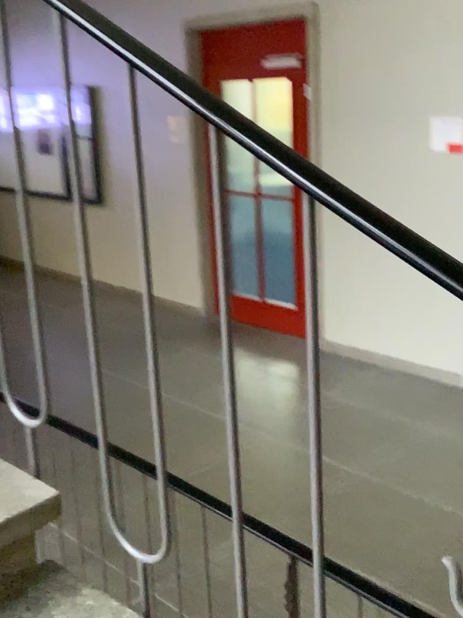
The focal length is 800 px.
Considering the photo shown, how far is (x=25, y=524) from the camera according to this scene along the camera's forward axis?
1.36m

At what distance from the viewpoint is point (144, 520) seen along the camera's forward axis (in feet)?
9.23

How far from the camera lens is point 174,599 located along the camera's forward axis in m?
2.56

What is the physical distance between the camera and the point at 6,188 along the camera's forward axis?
135 centimetres

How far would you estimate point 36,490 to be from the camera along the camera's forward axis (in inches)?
54.3

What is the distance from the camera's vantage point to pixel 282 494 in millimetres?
4107
